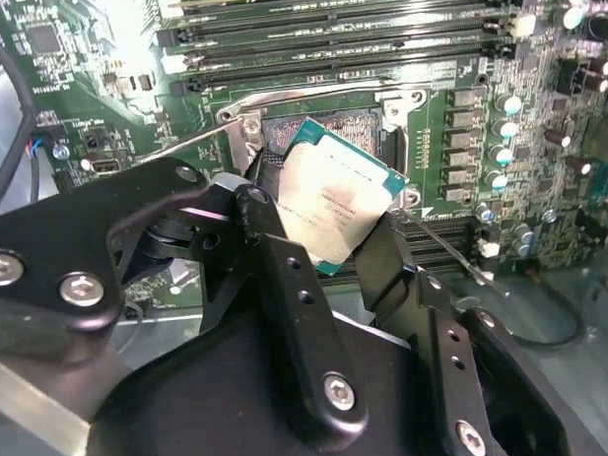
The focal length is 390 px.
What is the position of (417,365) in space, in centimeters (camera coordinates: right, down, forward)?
(2.6, 3.2, 9.0)

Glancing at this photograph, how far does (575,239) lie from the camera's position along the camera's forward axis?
241 mm

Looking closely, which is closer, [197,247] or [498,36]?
[197,247]

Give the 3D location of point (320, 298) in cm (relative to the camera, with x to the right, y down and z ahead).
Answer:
(0.4, 1.5, 8.4)

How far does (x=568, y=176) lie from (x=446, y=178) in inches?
2.84

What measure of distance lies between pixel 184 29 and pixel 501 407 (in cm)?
17.6

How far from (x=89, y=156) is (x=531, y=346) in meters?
0.25

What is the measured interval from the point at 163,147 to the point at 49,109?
2.21 inches

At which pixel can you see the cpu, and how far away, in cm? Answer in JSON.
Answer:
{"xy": [332, 207], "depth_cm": 15.0}

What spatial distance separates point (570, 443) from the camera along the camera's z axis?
0.08 metres

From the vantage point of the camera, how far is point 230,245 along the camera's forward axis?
11.0cm

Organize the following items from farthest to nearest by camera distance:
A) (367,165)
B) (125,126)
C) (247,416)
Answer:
1. (125,126)
2. (367,165)
3. (247,416)

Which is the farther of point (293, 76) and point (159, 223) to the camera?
point (293, 76)

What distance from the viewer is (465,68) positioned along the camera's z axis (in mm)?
186

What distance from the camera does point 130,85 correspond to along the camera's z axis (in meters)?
0.18

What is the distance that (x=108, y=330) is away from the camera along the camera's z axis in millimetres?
64

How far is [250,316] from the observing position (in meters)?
0.08

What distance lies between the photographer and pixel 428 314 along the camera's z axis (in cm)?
10.3
